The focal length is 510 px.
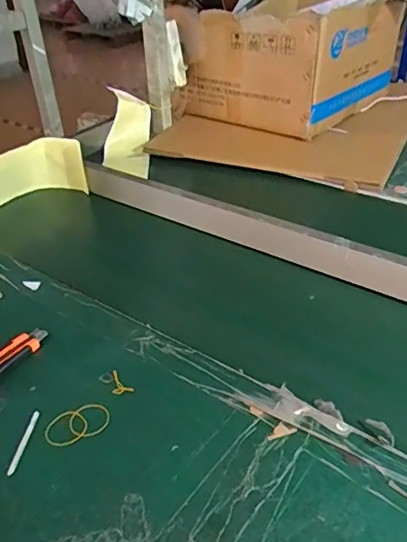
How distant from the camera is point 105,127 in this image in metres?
1.19

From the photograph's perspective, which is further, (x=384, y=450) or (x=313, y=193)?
(x=313, y=193)

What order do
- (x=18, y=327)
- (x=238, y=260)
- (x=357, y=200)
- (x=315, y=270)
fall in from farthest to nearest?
(x=357, y=200), (x=238, y=260), (x=315, y=270), (x=18, y=327)

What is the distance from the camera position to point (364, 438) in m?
0.51

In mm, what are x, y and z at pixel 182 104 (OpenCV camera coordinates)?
(-53, -413, 1297)

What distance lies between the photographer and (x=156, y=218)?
3.231 ft

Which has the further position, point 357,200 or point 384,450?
point 357,200

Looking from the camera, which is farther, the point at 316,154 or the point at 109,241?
the point at 316,154

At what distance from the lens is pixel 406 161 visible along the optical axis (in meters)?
1.07

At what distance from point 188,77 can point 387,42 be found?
48.3 cm

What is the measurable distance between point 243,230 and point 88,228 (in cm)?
38.3

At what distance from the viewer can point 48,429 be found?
54.1 cm

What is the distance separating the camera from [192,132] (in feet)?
4.21

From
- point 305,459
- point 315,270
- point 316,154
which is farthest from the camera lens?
point 316,154

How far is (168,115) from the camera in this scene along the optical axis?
127.9 cm

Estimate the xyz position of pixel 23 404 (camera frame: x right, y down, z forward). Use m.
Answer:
(-0.204, 0.151, 0.571)

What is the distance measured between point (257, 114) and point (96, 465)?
3.120 feet

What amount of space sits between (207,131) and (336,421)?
91.4 cm

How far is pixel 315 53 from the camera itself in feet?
3.42

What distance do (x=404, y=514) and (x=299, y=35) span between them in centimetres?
91.6

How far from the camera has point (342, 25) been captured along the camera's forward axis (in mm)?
1075

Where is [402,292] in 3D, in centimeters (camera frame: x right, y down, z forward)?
(25.2, 2.8, 65.2)

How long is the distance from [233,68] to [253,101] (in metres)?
0.09
